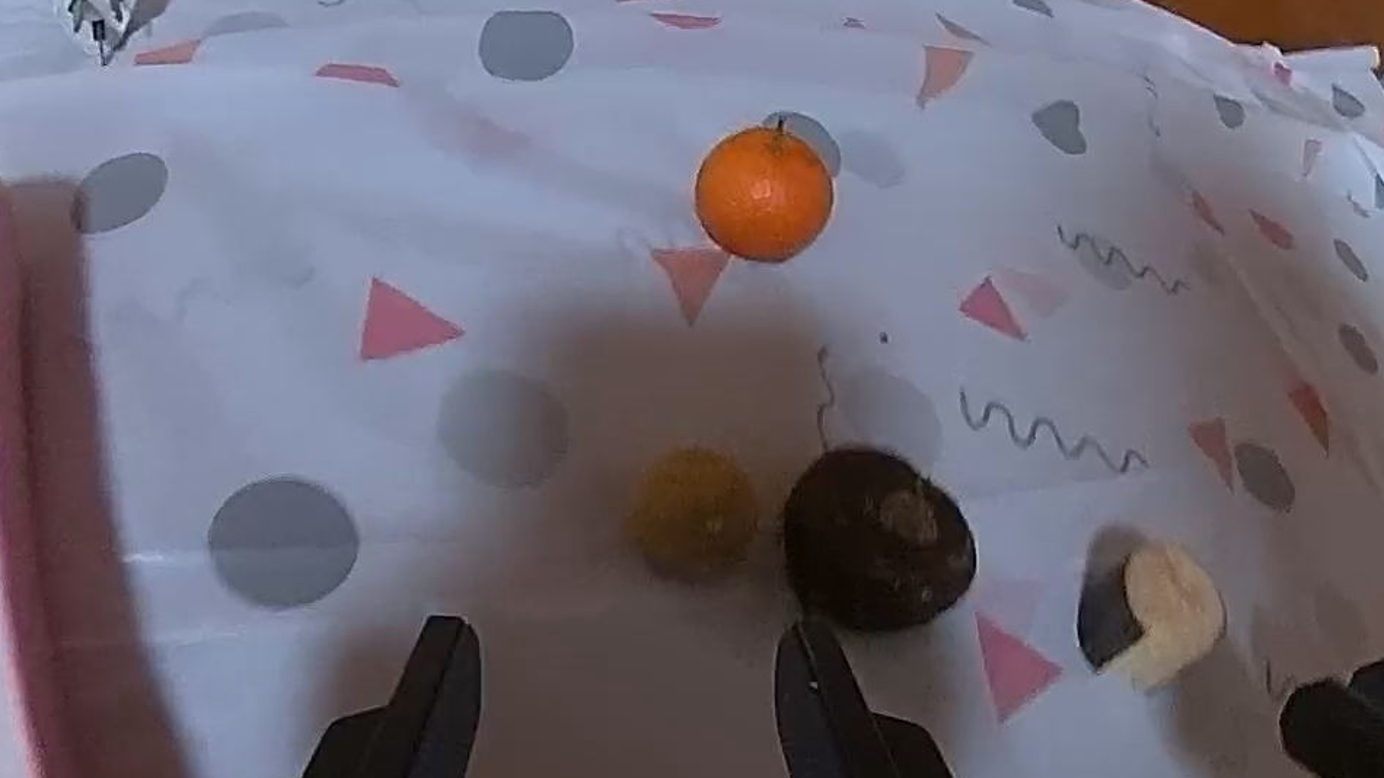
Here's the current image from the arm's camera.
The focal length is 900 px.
Input: Which is narrower in reality: the small yellow-green fruit at (692, 513) or the orange at (767, 191)?
Output: small yellow-green fruit
Input: In the wrist camera's frame, what's the left/right, up/down and forward/back translation from the orange at (767, 191) to the small yellow-green fruit at (692, 513)? I need it in mm. Use signs: + is left and down and forward.
Output: (26, 80, -64)
Input: With respect to the dark round fruit at (877, 538), what is the relative position of the orange at (767, 191) along the camera's left/right, up/down and forward/back axes? I need it in mm. Count left and down and forward as positive.
Output: (14, -86, 58)
